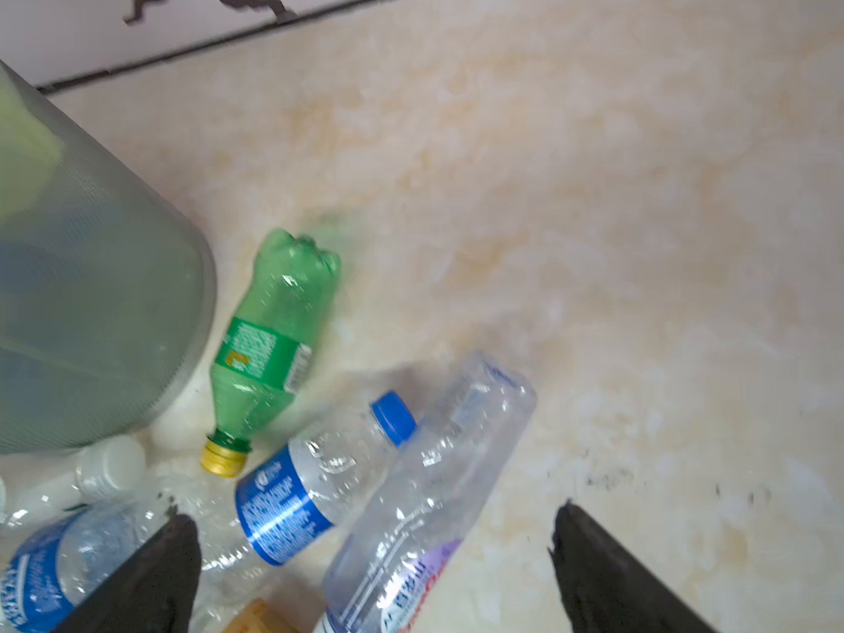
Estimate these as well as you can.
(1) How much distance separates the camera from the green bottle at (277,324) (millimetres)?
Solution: 273
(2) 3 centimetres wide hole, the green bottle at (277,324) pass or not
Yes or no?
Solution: No.
